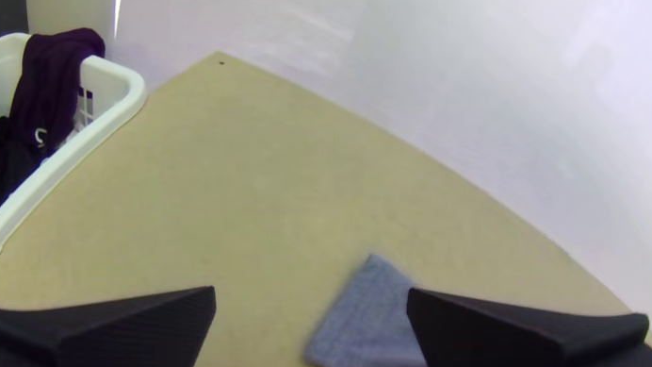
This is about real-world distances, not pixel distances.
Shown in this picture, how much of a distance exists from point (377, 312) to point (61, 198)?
0.870 feet

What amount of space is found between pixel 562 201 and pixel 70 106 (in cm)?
79.9

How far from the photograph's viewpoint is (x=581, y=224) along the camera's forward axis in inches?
19.50

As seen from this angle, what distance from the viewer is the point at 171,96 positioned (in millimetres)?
314

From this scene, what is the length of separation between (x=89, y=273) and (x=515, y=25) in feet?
1.797

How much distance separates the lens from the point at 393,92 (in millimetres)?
496

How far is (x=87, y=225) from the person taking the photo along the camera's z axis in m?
0.193

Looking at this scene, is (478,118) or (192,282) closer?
(192,282)

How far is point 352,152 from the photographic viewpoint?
1.154 ft

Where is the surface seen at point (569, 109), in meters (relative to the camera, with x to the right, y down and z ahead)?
(0.382, -0.125, 0.396)

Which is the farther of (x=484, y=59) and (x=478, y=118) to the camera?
(x=478, y=118)

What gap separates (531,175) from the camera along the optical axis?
1.599ft

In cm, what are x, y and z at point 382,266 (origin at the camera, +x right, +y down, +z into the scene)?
(4.5, 6.5, 24.8)

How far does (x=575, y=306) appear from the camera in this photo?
0.337 metres

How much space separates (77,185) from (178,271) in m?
0.118

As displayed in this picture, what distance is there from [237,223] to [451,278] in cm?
20.2

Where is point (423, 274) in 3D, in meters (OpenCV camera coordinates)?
(0.089, 0.080, 0.276)

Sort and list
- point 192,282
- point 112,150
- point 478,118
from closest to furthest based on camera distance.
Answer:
1. point 192,282
2. point 112,150
3. point 478,118

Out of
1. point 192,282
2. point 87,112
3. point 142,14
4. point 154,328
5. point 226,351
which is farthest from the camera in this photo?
point 142,14

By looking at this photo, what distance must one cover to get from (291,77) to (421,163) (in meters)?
0.273

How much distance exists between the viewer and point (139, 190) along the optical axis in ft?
0.753

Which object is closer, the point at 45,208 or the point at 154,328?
the point at 154,328

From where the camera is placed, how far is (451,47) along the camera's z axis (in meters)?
0.420
